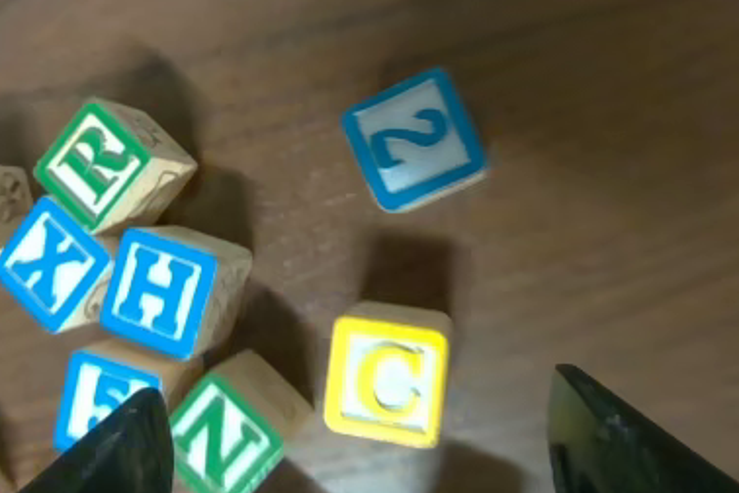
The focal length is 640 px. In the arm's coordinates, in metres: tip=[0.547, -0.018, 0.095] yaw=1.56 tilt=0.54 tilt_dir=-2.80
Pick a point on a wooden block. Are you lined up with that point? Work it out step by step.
Wooden block: at (391, 349)
Spot straight below the gripper: (397, 358)
Error right in the image ≈ -0.001 m
Error up in the image ≈ 0.003 m
Image right, in the arm's axes = (cos(yaw), sin(yaw)) = (cos(1.56), sin(1.56)) = (0.011, 1.000)
Image up, in the arm's axes = (-sin(yaw), cos(yaw)) = (-1.000, 0.011)
Move = error right · image right + error up · image up = -0.001 · (0.011, 1.000) + 0.003 · (-1.000, 0.011) = (-0.003, -0.001) m
Target = tip + move = (0.547, -0.018) + (-0.003, -0.001) = (0.544, -0.019) m
Distance to move = √((-0.003)² + (-0.001)²) = 0.003 m
Lined up (within 0.02 m)? 0.003 < 0.02, so yes
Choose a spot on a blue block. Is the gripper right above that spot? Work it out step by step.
Blue block: at (409, 128)
Spot straight below the gripper: (397, 358)
Error right in the image ≈ 0.004 m
Error up in the image ≈ 0.060 m
Image right, in the arm's axes = (cos(yaw), sin(yaw)) = (cos(1.56), sin(1.56)) = (0.011, 1.000)
Image up, in the arm's axes = (-sin(yaw), cos(yaw)) = (-1.000, 0.011)
Move = error right · image right + error up · image up = 0.004 · (0.011, 1.000) + 0.060 · (-1.000, 0.011) = (-0.060, 0.005) m
Target = tip + move = (0.547, -0.018) + (-0.060, 0.005) = (0.487, -0.013) m
Distance to move = √((-0.060)² + 0.005²) = 0.060 m
Lined up (within 0.02 m)? 0.060 ≥ 0.02, so no
